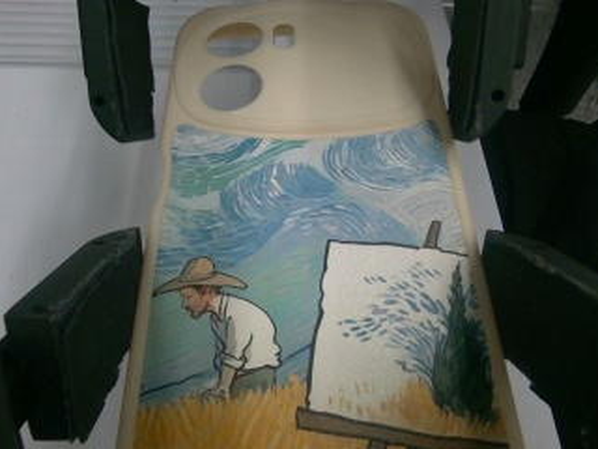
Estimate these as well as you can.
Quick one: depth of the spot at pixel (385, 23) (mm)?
Approx. 123 millimeters
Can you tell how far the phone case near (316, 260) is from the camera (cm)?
Approx. 8.7 centimeters
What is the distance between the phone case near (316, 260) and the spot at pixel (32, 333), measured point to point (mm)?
Approx. 53 millimeters
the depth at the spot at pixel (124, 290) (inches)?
Approx. 3.1 inches
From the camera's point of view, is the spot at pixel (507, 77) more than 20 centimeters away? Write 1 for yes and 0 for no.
0
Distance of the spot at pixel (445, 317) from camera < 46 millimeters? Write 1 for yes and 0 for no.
0
